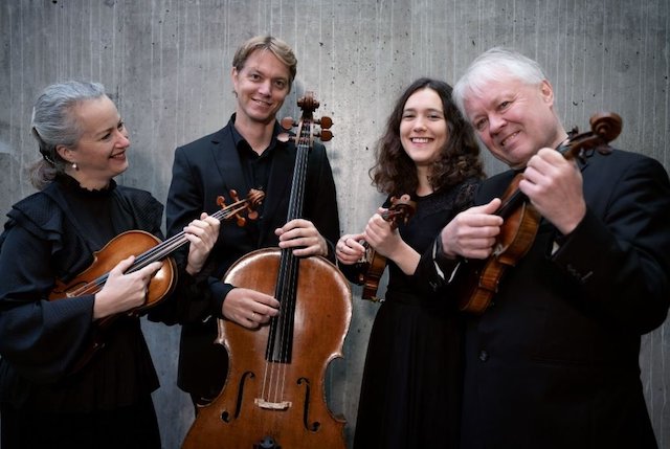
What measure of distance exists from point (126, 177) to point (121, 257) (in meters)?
1.23

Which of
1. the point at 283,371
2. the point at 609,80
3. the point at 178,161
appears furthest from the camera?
the point at 609,80

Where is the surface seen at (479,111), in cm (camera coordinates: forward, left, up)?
(148, -41, 32)

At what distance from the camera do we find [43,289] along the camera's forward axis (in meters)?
1.56

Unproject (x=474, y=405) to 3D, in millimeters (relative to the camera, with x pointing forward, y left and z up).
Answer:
(1372, -362, -469)

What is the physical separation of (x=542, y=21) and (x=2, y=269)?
248cm

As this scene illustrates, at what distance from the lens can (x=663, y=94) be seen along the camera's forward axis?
2.55 meters

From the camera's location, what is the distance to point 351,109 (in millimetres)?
2635

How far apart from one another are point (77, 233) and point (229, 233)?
1.66 feet

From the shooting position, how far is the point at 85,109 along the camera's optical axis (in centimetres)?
170

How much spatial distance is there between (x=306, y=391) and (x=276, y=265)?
40cm

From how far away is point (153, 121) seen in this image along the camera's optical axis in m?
2.69

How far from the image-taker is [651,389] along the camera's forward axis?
8.46ft

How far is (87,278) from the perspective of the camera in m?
1.61

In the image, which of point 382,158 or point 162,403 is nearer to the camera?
point 382,158

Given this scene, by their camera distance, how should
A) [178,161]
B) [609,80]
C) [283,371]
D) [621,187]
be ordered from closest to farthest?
[621,187] → [283,371] → [178,161] → [609,80]

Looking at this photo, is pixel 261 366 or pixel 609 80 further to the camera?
pixel 609 80

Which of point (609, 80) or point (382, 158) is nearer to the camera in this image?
point (382, 158)

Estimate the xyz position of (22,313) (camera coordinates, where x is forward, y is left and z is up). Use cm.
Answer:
(152, 90, -26)

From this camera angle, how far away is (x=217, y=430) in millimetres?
1563

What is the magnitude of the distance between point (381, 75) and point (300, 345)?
1.50 m

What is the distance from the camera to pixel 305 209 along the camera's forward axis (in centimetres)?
206

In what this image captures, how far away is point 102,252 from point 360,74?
155 centimetres
